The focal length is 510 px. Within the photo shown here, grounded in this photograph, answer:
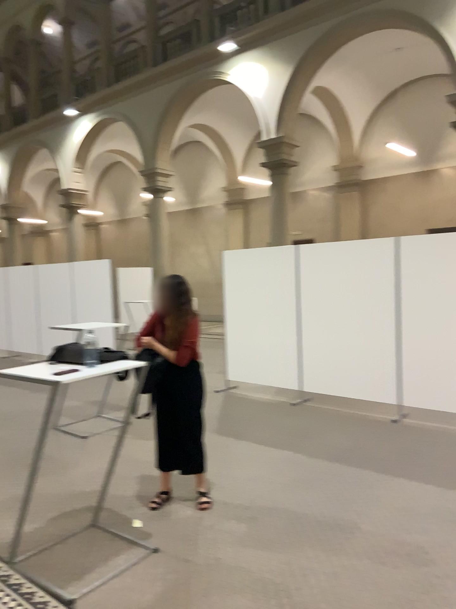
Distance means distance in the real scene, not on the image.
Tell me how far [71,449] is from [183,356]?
196cm

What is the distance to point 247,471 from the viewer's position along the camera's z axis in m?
4.01

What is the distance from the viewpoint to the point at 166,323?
3.40 metres

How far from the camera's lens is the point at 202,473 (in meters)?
3.54

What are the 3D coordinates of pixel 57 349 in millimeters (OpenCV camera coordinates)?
(-1011, 308, 3016)

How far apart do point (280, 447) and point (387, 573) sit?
1.92 m

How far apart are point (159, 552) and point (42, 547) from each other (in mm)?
696

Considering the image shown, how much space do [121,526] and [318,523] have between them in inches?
48.5

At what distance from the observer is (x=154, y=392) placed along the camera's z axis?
3.37 metres

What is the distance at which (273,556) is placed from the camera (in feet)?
9.19

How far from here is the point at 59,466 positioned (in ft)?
13.8

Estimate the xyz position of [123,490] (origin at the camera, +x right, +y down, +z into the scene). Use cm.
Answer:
(-76, 141, 373)

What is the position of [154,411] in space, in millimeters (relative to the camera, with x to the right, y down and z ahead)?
(-497, 777, 3469)

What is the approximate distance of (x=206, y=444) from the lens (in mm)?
4625

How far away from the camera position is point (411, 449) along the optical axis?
14.4ft

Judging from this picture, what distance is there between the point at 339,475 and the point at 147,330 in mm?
1846

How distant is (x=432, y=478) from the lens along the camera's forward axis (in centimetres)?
380
